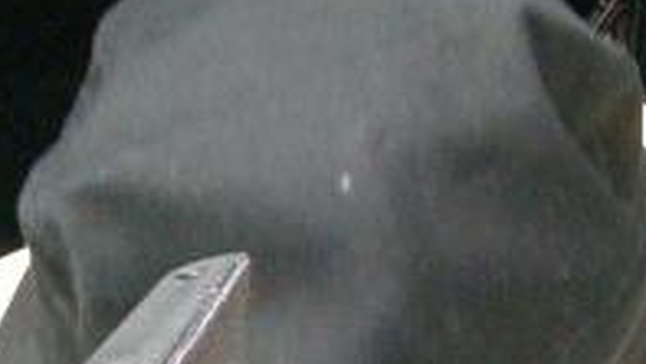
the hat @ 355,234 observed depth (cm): 14.7
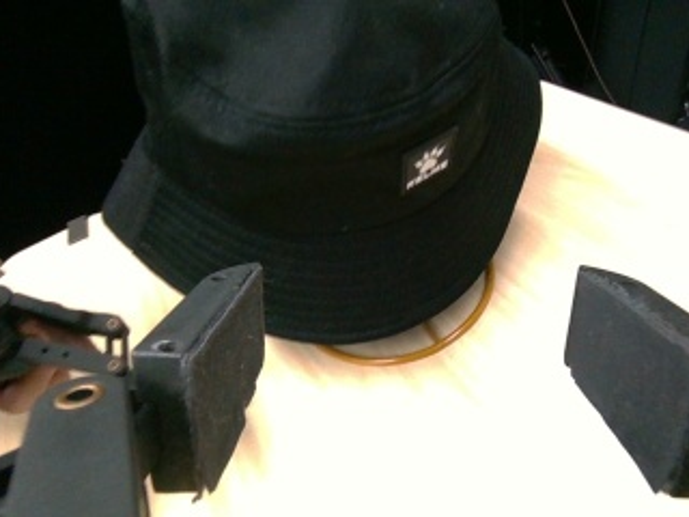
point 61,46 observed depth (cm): 92.7
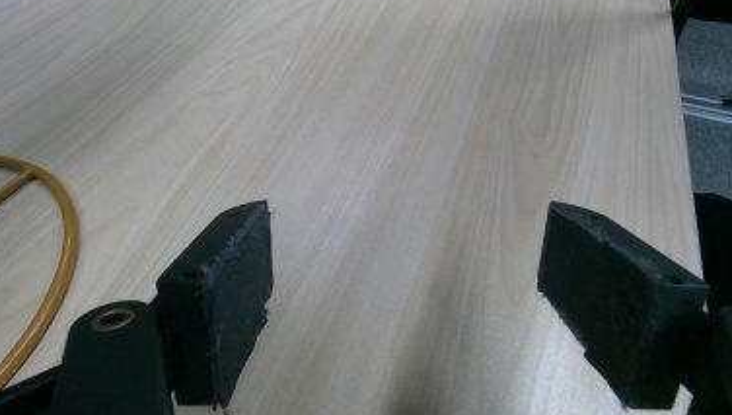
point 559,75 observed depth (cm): 24.5
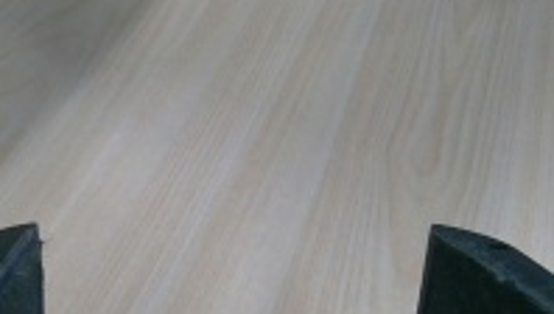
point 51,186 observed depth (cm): 21.4
